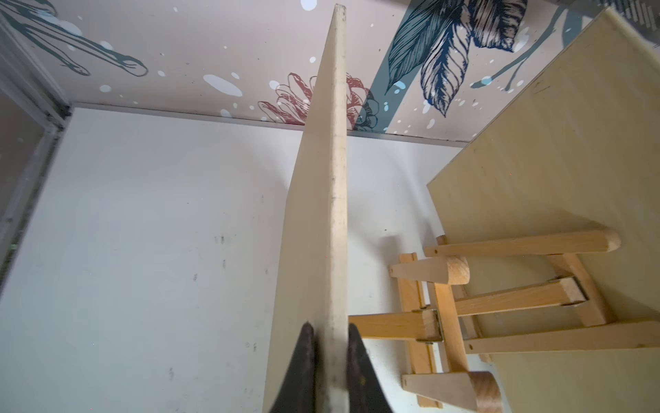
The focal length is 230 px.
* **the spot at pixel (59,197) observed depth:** 32.2 centimeters
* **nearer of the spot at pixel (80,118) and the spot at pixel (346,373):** The spot at pixel (346,373)
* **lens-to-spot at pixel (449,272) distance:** 21.7 centimeters
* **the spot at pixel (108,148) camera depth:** 36.6 centimeters
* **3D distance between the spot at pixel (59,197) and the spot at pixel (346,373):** 45.9 centimeters
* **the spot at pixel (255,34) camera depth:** 35.5 centimeters
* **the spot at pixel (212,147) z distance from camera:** 41.5 centimeters
